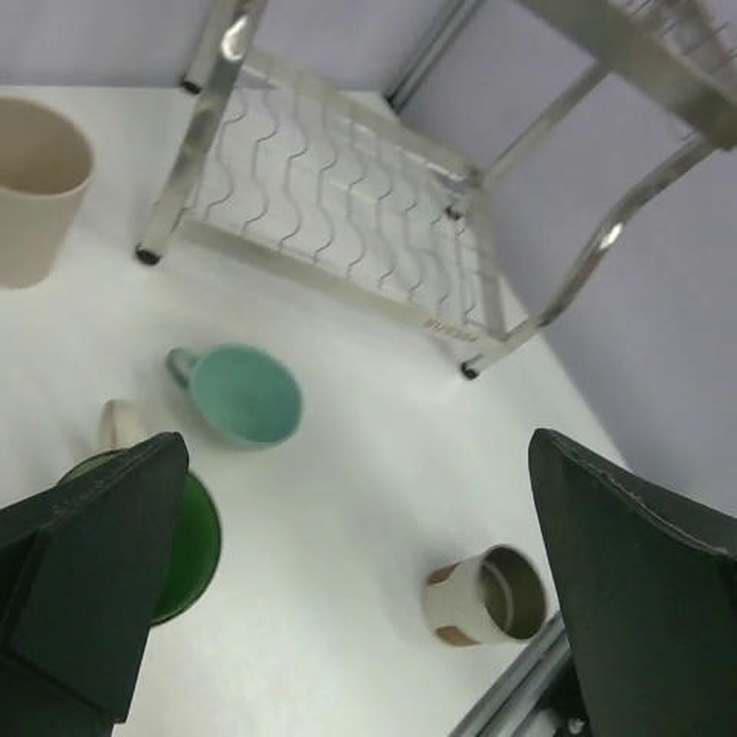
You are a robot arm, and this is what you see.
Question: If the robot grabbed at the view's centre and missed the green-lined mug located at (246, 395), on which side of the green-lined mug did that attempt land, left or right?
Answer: right

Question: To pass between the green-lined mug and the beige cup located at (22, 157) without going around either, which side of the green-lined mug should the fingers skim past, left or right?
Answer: left

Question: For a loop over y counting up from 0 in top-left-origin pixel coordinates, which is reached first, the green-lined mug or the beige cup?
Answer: the beige cup

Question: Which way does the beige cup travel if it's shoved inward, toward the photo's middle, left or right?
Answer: right

